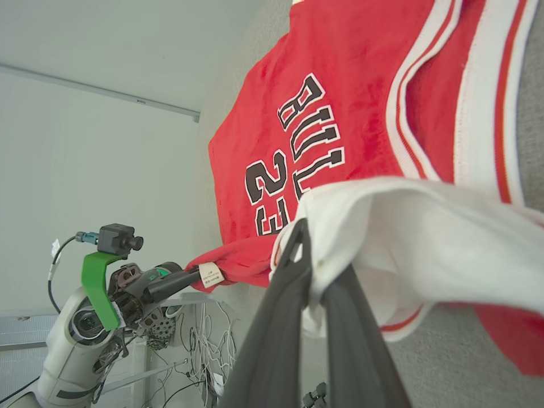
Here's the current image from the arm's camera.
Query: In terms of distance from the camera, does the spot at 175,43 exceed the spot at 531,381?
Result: Yes
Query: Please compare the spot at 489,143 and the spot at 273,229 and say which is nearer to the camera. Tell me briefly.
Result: the spot at 489,143
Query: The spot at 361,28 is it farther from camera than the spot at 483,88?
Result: Yes
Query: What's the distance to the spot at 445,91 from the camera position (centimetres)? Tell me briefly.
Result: The depth is 12.3 centimeters.
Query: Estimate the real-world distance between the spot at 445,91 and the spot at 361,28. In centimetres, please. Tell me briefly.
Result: Estimated: 8.1 centimeters.
